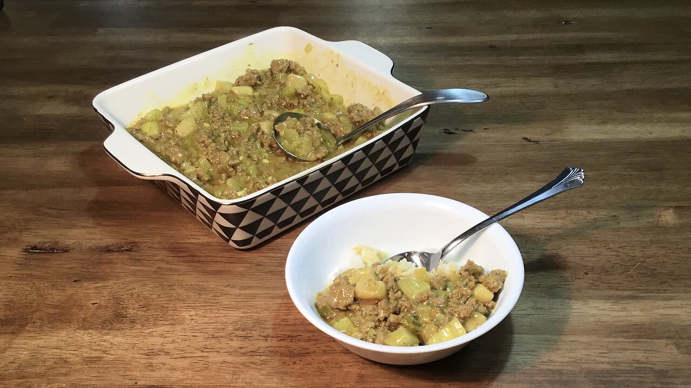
From where this photo was taken, how far away is point (481, 174) (mm)? Roughly is fine. Don't use digits.
Six hundred sixty-six millimetres
Camera distance of point (57, 198) (mm)? Roughly is fine. Don't use digits.
Six hundred forty-seven millimetres
Work out how far the metal serving spoon near (384, 116) is from the camera's viewpoint. [mm] Roughly is fine. Don't use digits.
Six hundred forty-eight millimetres
Is the camera closer to point (448, 131) than to the shallow white bowl near (397, 237)?
No
Can you estimate how far the metal serving spoon near (384, 116) is from point (57, 198) (mm)? Roughly is fine. Don't use digits.
Two hundred seventy-six millimetres
